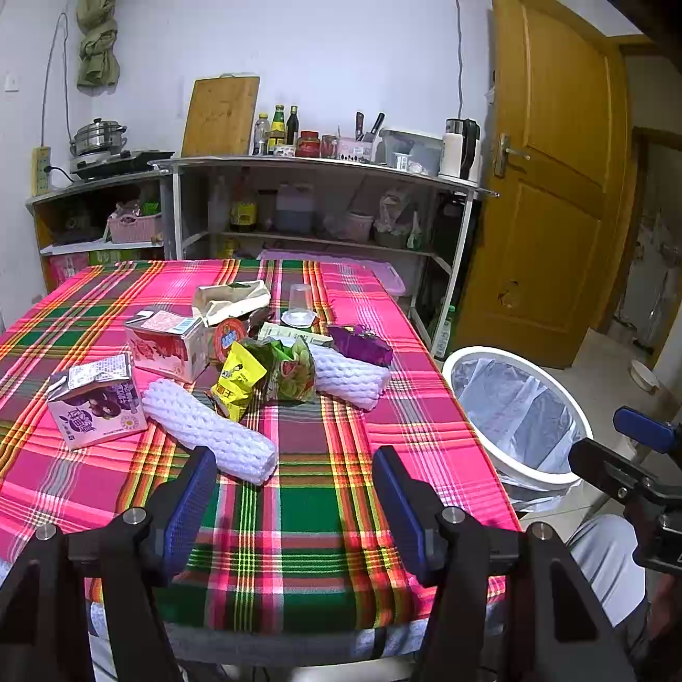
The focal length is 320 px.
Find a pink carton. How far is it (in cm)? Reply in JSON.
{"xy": [94, 401], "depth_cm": 19.9}
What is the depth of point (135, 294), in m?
0.44
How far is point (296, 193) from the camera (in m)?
1.19
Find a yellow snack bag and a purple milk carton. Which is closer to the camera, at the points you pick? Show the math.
Yellow snack bag: pixel (231, 394), depth: about 23.7 cm
Purple milk carton: pixel (357, 342), depth: about 29.1 cm
Compare the depths: 23.7 < 29.1
Answer: yellow snack bag
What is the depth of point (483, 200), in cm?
97.2
